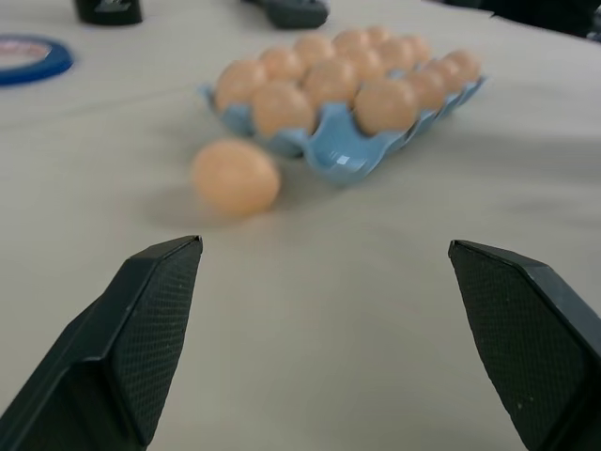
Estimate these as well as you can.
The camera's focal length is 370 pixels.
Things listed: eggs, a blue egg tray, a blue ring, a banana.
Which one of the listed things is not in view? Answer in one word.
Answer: Banana
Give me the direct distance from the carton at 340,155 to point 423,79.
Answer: 112 millimetres
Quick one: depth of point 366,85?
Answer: 272 millimetres
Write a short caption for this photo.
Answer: Eggs in front of a robot gripper
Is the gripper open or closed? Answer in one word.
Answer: Open
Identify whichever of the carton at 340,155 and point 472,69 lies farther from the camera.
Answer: point 472,69
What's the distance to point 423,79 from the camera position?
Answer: 293 millimetres
